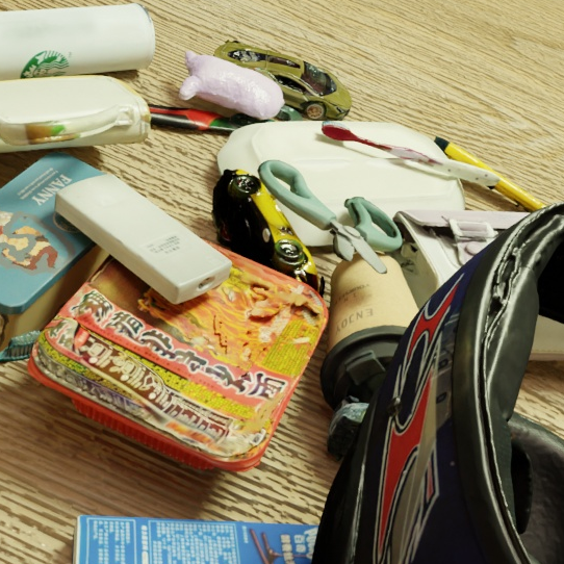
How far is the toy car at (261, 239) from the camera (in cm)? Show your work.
Edge pixels: (233, 170), (319, 293)
Physical size across the view ~ 12.3 cm
Size in the image = sqrt((319 - 233)**2 + (293 - 170)**2) = 150 px
Focal length ~ 950 px
Distance = focal length * physical size / size in the image = 950 * 12.3 / 150 = 77.9 cm
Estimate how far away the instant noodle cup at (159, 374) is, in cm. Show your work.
Edge pixels: (73, 294), (289, 402)
Physical size across the view ~ 16.8 cm
Size in the image = sqrt((289 - 73)**2 + (402 - 294)**2) = 241 px
Distance = focal length * physical size / size in the image = 950 * 16.8 / 241 = 66.2 cm
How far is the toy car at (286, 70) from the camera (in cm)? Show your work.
Edge pixels: (227, 41), (341, 120)
Physical size across the view ~ 14.7 cm
Size in the image = sqrt((341 - 227)**2 + (120 - 41)**2) = 139 px
Distance = focal length * physical size / size in the image = 950 * 14.7 / 139 = 100.5 cm
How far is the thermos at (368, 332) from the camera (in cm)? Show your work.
Edge pixels: (383, 256), (366, 401)
Physical size across the view ~ 11.2 cm
Size in the image = sqrt((383 - 366)**2 + (401 - 256)**2) = 146 px
Distance = focal length * physical size / size in the image = 950 * 11.2 / 146 = 72.9 cm
